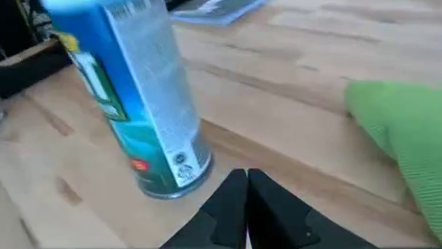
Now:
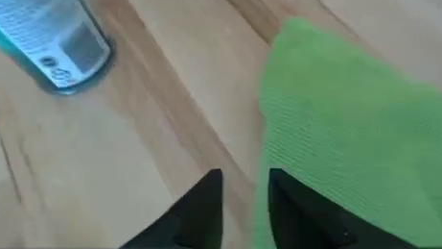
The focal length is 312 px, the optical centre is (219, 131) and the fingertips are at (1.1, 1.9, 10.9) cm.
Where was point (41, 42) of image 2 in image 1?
[180, 140]
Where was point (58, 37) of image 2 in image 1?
[191, 136]
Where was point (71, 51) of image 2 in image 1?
[195, 149]
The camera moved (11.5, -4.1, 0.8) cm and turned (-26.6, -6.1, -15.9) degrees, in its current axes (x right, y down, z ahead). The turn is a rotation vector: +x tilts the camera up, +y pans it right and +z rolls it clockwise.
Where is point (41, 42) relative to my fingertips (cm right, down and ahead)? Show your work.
In image 1: (180, 140)
Lens distortion: small
Corrected for the turn = (180, 140) rotated by (26.6, 6.1, 15.9) degrees = (232, -20)
Parallax in x = 232 - 41 = 191 px
Pixels from centre = 232 - 219 = 13 px
Depth = (focal length * move right - pixels from centre * move ahead) / parallax = (312 * 11.5 - 13 * 0.8) / 191 = (3588 - 10.4) / 191 = 3577.6 / 191 = 18.7 cm
Right of the camera = (x - centre x) * depth / focal length = (41 - 219) * 18.7 / 312 = -10.7 cm
Down from the camera = (y - centre y) * depth / focal length = (42 - 131) * 18.7 / 312 = -5.3 cm
Offset = (right, down, depth) - fingertips = (-10.7, -5.3, 18.7) - (1.1, 1.9, 10.9) = (-11.8, -7.2, 7.8) cm
Between the fingers? no
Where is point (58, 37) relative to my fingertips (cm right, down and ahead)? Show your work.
In image 1: (191, 136)
Lens distortion: small
Corrected for the turn = (191, 136) rotated by (26.6, 6.1, 15.9) degrees = (245, -21)
Parallax in x = 245 - 58 = 187 px
Pixels from centre = 245 - 219 = 26 px
Depth = (focal length * move right - pixels from centre * move ahead) / parallax = (312 * 11.5 - 26 * 0.8) / 187 = (3588 - 20.8) / 187 = 3567.2 / 187 = 19.1 cm
Right of the camera = (x - centre x) * depth / focal length = (58 - 219) * 19.1 / 312 = -9.9 cm
Down from the camera = (y - centre y) * depth / focal length = (37 - 131) * 19.1 / 312 = -5.8 cm
Offset = (right, down, depth) - fingertips = (-9.9, -5.8, 19.1) - (1.1, 1.9, 10.9) = (-11.0, -7.7, 8.2) cm
Between the fingers? no
